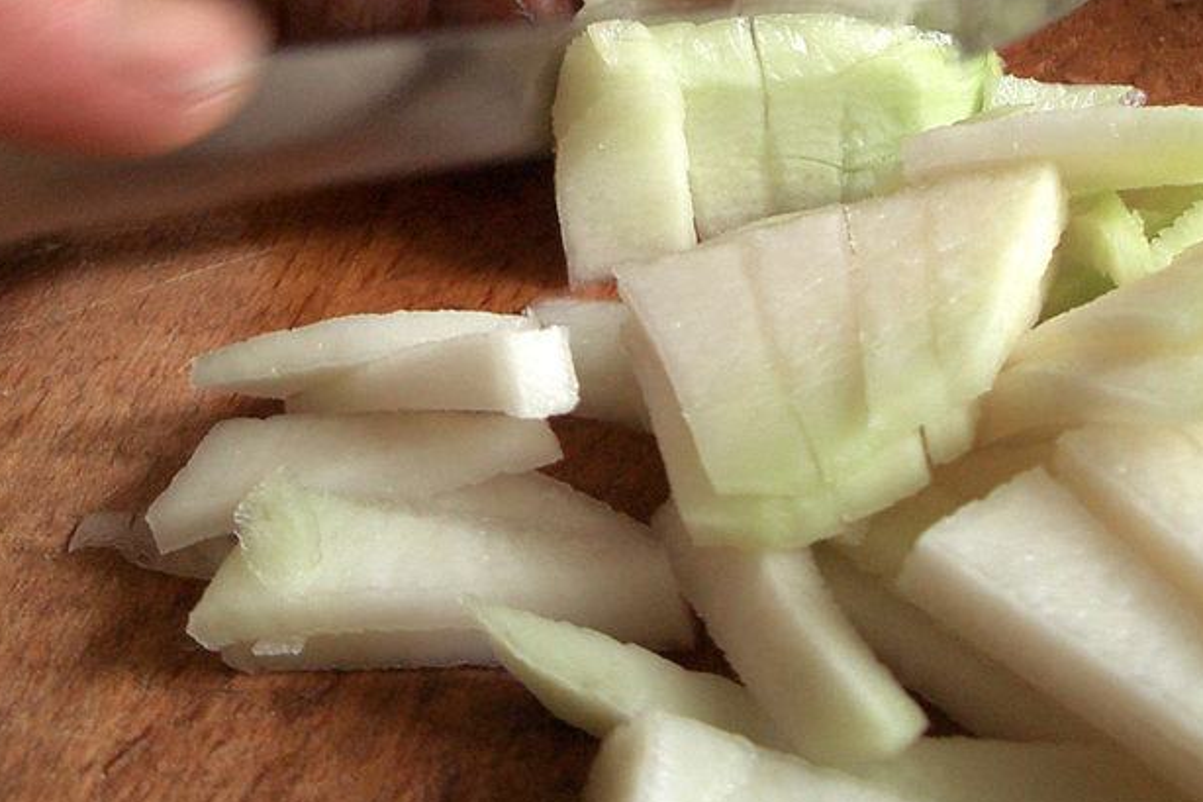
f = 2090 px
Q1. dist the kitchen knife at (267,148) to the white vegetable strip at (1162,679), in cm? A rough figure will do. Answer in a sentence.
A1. As the crow flies, the kitchen knife at (267,148) to the white vegetable strip at (1162,679) is 9 cm.

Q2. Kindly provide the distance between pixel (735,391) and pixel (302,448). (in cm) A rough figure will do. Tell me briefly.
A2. distance from pixel (735,391) to pixel (302,448) is roughly 4 cm

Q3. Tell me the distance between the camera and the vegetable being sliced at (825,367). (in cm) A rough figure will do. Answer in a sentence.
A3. The range from the camera to the vegetable being sliced at (825,367) is 17 cm.

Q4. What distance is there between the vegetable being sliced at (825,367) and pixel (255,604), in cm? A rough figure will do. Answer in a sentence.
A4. The segment joining the vegetable being sliced at (825,367) and pixel (255,604) has a length of 5 cm.

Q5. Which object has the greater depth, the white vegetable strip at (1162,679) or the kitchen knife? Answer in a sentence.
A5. Between the white vegetable strip at (1162,679) and the kitchen knife, the greater distance from the camera belongs to the kitchen knife.

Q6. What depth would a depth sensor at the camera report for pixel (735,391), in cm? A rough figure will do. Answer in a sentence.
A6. As far as I can tell, pixel (735,391) is 17 cm from the camera.

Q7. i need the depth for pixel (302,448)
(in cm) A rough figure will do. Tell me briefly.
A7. Pixel (302,448) has a depth from the camera of 19 cm.

